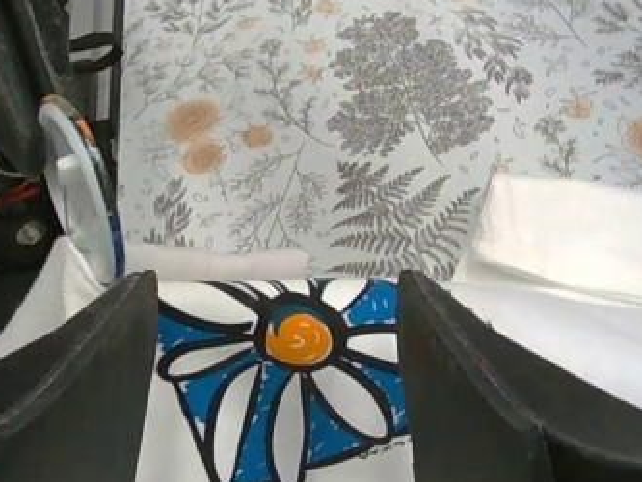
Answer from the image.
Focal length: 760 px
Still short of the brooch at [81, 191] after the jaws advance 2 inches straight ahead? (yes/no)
no
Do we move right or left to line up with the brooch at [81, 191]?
left
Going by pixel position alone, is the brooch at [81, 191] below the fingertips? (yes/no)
no
